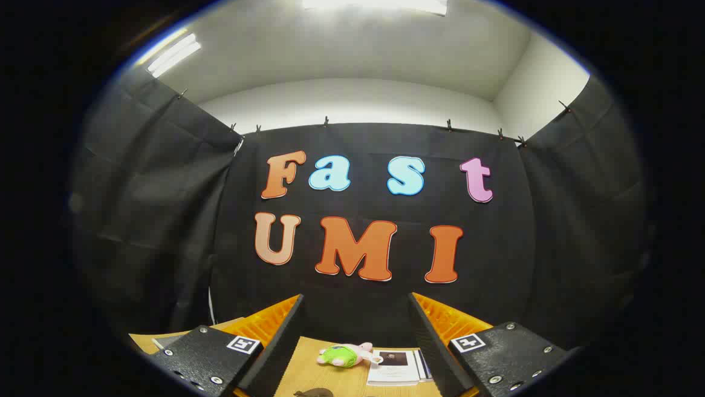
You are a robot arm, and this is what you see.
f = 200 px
Operator: depth of the point at column 250, row 241
Robot: 100.7 centimetres
Operator: What depth does the camera see the spot seen at column 344, row 354 at?
Robot: 43.0 centimetres
Operator: distance between the point at column 328, row 336 and the spot seen at column 344, row 354?
Robot: 34.0 centimetres
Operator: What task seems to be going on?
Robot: Perhaps picking up items from a table
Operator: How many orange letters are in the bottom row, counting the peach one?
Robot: There are three letters in the bottom row.
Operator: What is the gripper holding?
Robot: The gripper isn't holding anything.
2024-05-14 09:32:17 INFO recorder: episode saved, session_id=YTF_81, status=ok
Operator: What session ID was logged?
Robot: The session ID logged was YTF_81.
